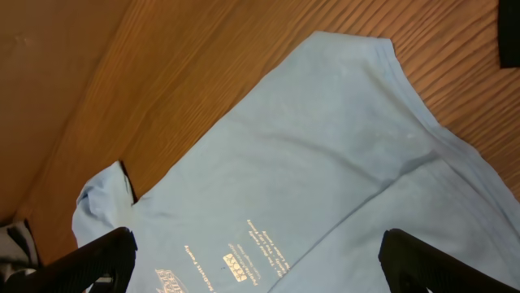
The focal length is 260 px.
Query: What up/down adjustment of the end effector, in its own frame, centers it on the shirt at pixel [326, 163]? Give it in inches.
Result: Down 2.8 in.
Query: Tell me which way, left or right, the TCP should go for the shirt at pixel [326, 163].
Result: Right.
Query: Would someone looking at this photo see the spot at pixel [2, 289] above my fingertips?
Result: No.
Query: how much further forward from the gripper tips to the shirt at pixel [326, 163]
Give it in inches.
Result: About 7.6 in.
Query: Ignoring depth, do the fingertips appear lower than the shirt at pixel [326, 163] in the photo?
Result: Yes.
